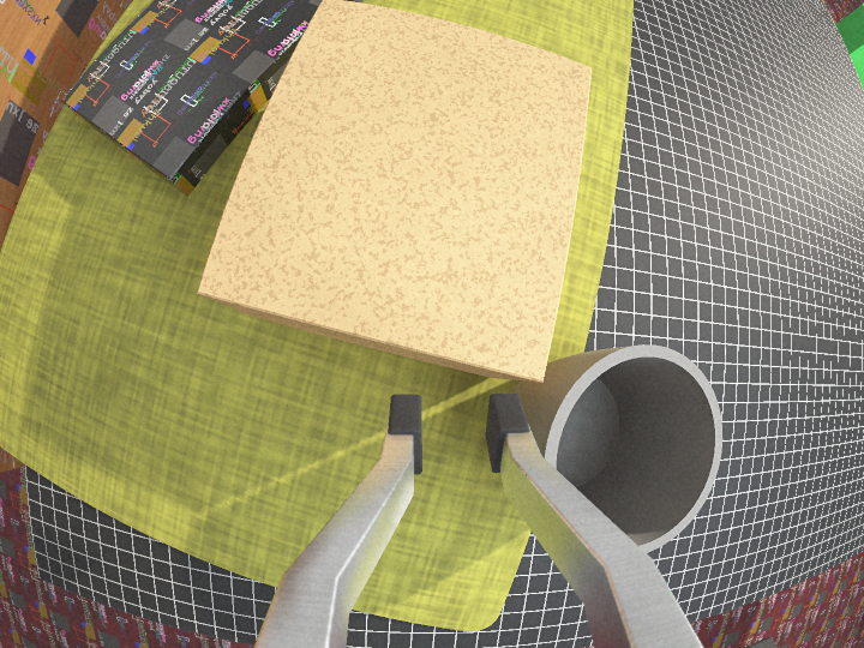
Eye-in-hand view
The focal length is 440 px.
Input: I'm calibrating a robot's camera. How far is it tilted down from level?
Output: About 82 degrees.
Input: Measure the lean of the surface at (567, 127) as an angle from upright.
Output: About 90 degrees.
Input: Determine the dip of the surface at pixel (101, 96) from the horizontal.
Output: About 0 degrees.
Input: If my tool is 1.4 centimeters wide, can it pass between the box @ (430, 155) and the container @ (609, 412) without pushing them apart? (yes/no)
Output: No.
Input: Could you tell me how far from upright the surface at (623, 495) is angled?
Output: About 4 degrees.
